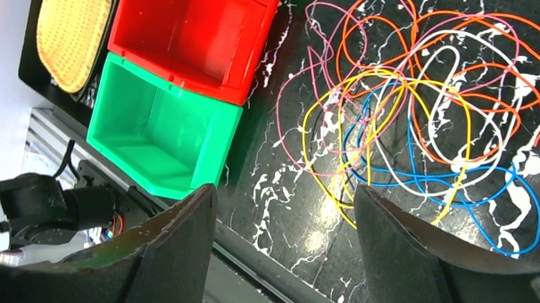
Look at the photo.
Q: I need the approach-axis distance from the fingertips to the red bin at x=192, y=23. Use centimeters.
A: roughly 33cm
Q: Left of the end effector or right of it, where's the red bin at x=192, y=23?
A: left
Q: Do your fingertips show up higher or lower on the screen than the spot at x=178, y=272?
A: higher
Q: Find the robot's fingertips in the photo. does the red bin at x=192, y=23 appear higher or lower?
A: higher
